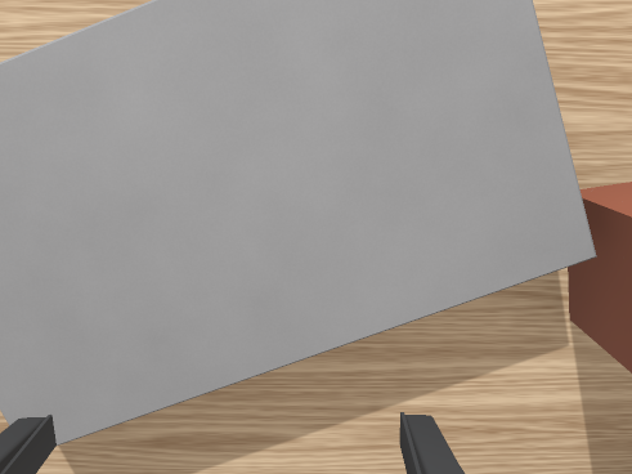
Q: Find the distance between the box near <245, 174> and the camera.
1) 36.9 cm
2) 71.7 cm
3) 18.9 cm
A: 3) 18.9 cm
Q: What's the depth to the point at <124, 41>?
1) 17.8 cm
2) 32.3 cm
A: 1) 17.8 cm
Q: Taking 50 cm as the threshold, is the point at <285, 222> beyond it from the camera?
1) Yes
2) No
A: 2) No
